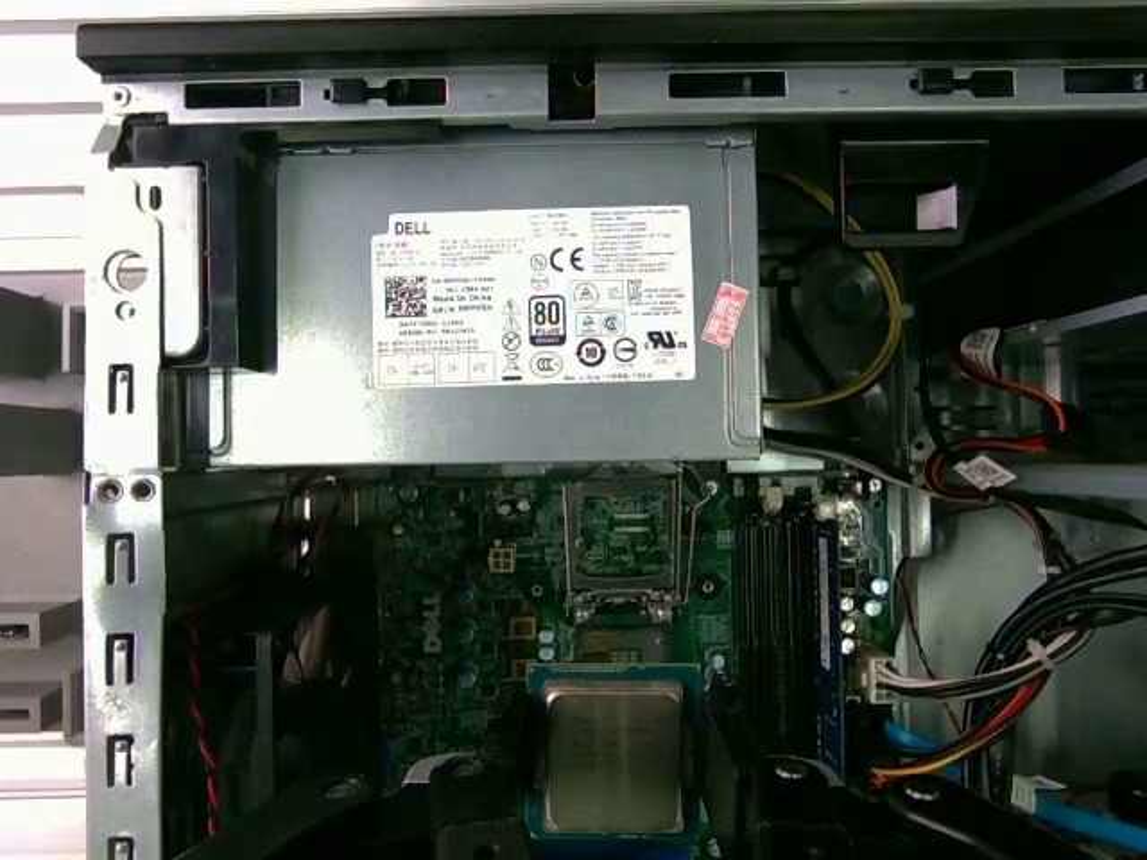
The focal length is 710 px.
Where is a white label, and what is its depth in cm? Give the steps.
Location: (508, 296)
Endpoints: (373, 301), (692, 293)
Apparent span = √((692 - 373)² + (301 - 293)²) = 319 px
Real span ≈ 7.7 cm
Depth = focal length × real span / apparent span = 710 × 7.7 / 319 = 17.1 cm
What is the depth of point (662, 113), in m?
0.163
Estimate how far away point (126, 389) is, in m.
0.158
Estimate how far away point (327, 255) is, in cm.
17.2
